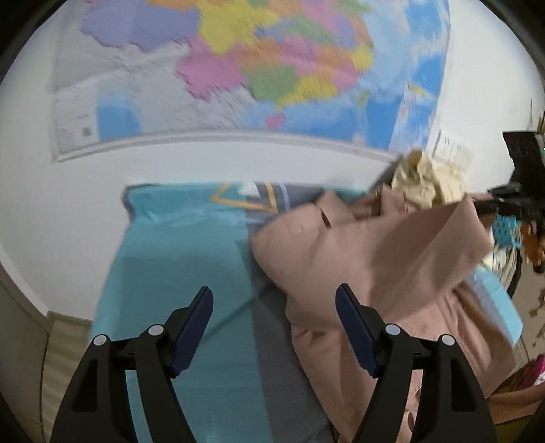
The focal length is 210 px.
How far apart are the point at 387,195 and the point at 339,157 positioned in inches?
5.33

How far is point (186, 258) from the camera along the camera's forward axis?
0.289 metres

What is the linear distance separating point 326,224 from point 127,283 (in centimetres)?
33.3

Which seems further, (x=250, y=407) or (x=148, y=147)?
(x=148, y=147)

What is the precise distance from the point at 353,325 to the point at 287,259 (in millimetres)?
171

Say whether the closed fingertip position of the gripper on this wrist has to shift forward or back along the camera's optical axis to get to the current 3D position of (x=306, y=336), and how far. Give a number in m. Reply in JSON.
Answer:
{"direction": "forward", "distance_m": 0.075}

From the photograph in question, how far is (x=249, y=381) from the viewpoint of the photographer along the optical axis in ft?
0.553

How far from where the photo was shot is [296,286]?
0.771 feet

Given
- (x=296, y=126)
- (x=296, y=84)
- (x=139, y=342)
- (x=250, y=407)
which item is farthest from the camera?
(x=296, y=126)

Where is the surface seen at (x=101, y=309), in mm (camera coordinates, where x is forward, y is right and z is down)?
(183, -217, 96)

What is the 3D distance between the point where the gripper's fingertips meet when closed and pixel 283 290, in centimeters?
11.9

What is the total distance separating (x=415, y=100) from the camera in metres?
0.328

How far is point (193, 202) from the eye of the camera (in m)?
0.400

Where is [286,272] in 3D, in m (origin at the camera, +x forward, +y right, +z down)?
(0.246, 0.016, 0.047)

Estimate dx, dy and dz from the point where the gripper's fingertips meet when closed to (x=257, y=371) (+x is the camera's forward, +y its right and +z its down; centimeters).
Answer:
(4.8, -1.6, 10.6)

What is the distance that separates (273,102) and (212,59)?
0.139 m

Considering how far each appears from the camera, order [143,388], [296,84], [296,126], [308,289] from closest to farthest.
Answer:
[143,388] < [308,289] < [296,84] < [296,126]

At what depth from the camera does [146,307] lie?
20.9 cm

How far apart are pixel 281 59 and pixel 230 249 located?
13.26 inches

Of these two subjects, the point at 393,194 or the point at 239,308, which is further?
the point at 393,194

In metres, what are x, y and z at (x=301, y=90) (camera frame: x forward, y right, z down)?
(0.310, 0.051, -0.258)

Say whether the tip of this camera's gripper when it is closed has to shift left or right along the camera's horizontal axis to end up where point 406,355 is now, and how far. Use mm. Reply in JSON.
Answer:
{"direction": "right", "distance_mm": 49}

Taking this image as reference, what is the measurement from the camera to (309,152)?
39.8cm

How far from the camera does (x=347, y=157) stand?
1.359 ft

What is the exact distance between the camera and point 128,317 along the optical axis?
0.625 feet

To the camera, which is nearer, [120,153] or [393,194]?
[120,153]

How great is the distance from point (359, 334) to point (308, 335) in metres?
0.145
